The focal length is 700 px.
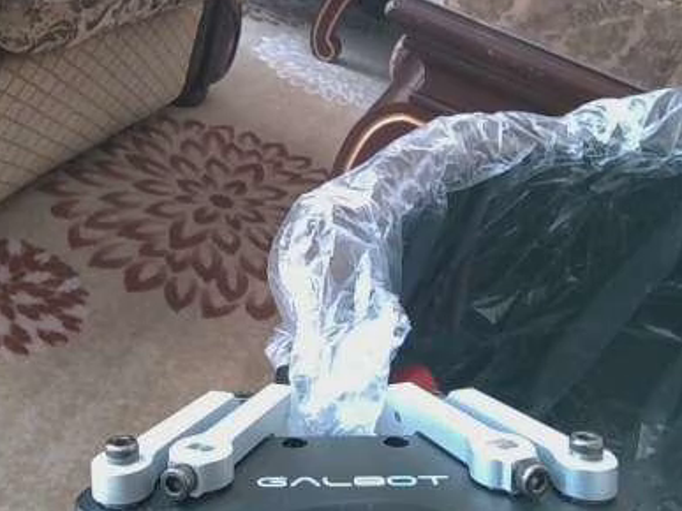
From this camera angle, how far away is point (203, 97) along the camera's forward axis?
1379mm

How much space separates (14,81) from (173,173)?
406mm

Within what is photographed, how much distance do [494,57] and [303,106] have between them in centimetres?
108.5

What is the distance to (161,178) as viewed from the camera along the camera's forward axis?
113.7 centimetres

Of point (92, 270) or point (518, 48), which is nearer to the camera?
point (518, 48)

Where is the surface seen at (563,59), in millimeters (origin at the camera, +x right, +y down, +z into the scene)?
(167, -149, 528)

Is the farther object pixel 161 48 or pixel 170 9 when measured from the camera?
pixel 161 48

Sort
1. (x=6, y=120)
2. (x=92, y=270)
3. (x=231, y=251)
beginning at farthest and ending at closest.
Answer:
(x=231, y=251) > (x=92, y=270) > (x=6, y=120)

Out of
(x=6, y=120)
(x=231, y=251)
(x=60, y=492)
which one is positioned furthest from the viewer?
(x=231, y=251)

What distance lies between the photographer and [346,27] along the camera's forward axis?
2130mm

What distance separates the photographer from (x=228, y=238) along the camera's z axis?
3.519 ft

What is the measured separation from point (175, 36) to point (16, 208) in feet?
1.313

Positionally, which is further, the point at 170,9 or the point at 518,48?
the point at 170,9

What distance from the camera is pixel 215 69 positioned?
52.42 inches

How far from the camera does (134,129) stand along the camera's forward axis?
1.227 m

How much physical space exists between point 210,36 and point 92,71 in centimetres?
37.8

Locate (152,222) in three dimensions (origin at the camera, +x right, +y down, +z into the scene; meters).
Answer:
(-0.287, -0.050, 1.038)

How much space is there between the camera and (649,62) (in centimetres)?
62.6

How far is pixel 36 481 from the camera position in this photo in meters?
0.654

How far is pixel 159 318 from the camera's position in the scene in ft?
2.905

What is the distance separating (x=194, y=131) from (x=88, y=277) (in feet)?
1.622

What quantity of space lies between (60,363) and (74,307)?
96 mm

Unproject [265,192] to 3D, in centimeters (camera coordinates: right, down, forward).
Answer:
(-13.4, -11.0, 121.4)
